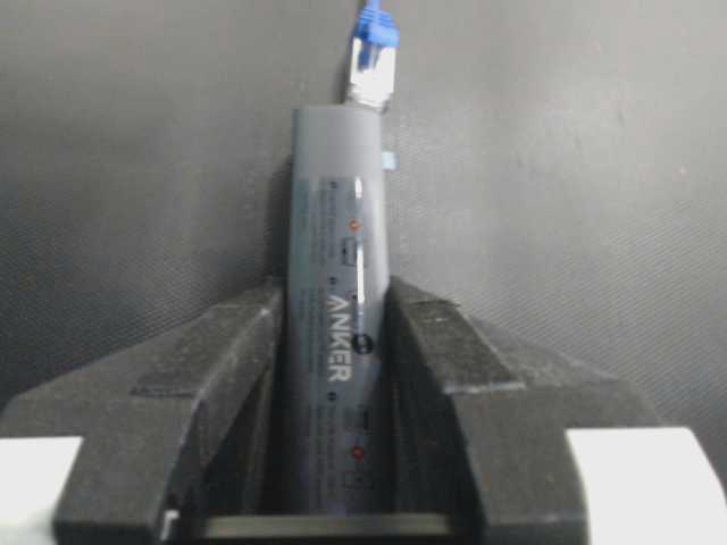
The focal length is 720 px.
(1) Between the surface at (x=391, y=142) and the surface at (x=118, y=418), which is further from where the shot was taken?
Solution: surface at (x=391, y=142)
(2) Between the surface at (x=674, y=74) and the surface at (x=566, y=402), which is further from where the shot was taken?
Solution: surface at (x=674, y=74)
(3) Let me know the depth of the surface at (x=502, y=194). Use inches. Just the number.
Solution: 6.3
(4) Estimate the distance between the camera and the surface at (x=493, y=100). Use inches. Just the number.
Solution: 6.7
(5) Is the surface at (x=673, y=386) more than 4 inches from where the picture was taken? (Y/N)
Solution: Y
(6) I need the actual distance from the surface at (x=674, y=74) to the surface at (x=391, y=142), not the on-screen one. Use inches. Just the number.
Solution: 2.9
(7) what's the real distance the surface at (x=118, y=418) to the surface at (x=502, y=194)
Use inches. Just the number.
Solution: 4.1
